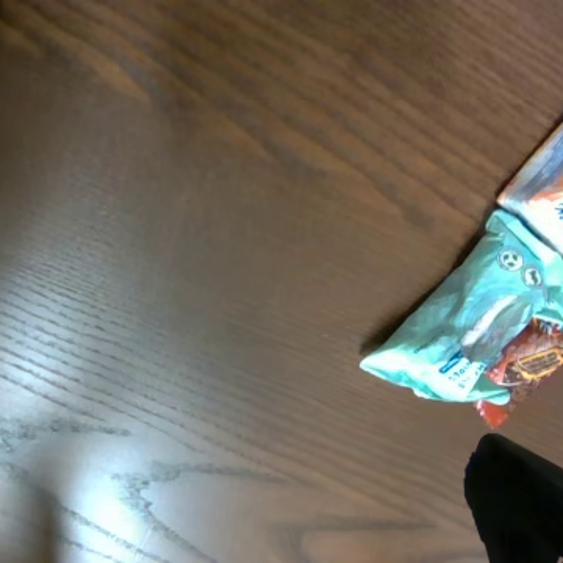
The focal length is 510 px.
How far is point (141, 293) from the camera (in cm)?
29.3
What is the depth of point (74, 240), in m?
0.28
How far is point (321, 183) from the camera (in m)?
0.29
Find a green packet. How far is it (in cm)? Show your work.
Position in the image: (512, 286)
Opposite edges: (428, 397), (555, 253)
Apparent size = √((555 - 428)² + (397 - 253)²) = 192 px
True size ≈ 11.0 cm
Distance from the camera = focal length · true size / apparent size = 510 · 11.0 / 192 = 29.2 cm
